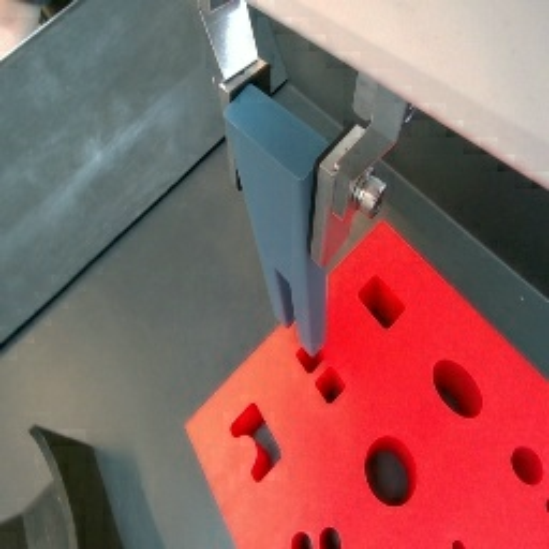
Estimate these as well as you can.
Prompt: Compute the depth of point column 391, row 301 in camera coordinates.
Response: Maybe 0.294 m.

Prompt: Answer this for the image: point column 530, row 513 closer to the camera than point column 228, row 71? Reply YES or NO.
Response: NO.

Prompt: Measure point column 444, row 290 to point column 101, row 185, straight line.
Response: About 0.407 m apart.

Prompt: What's the depth of point column 282, row 331 in this frame?
Response: Depth: 0.293 m.

